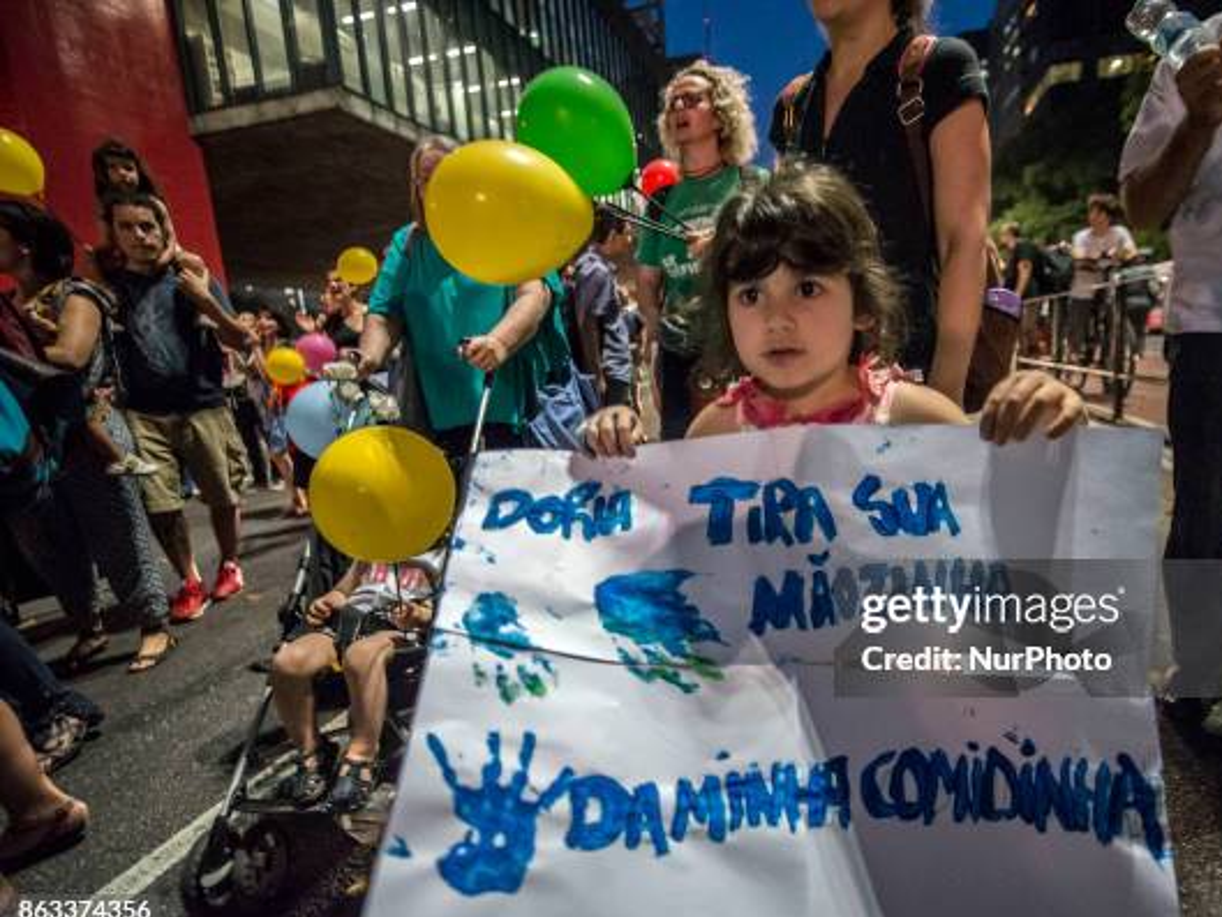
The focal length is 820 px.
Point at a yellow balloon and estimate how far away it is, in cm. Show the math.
Position in the image: (504, 211)
Edges: (423, 195), (587, 232)
Size in pixels = √((587 − 423)² + (232 − 195)²) = 168 px
True size ≈ 24.8 cm
Distance from the camera = focal length × true size / size in pixels = 820 × 24.8 / 168 = 121.0 cm
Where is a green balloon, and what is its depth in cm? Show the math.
Position in the image: (578, 128)
Edges: (537, 77), (627, 181)
Size in pixels = √((627 − 537)² + (181 − 77)²) = 138 px
True size ≈ 26.8 cm
Distance from the camera = focal length × true size / size in pixels = 820 × 26.8 / 138 = 159.2 cm
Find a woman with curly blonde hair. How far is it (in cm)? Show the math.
Position in the image: (694, 199)
Edges: (666, 440), (717, 65)
Size in pixels = √((717 − 666)² + (440 − 65)²) = 378 px
True size ≈ 87.6 cm
Distance from the camera = focal length × true size / size in pixels = 820 × 87.6 / 378 = 190.0 cm
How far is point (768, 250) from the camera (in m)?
1.109
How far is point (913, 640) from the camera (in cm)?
89.8
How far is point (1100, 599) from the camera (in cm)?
87.7
